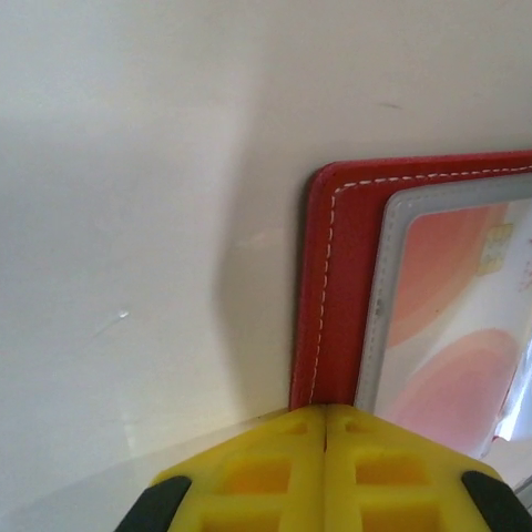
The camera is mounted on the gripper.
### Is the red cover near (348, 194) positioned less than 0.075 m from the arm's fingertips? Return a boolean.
true

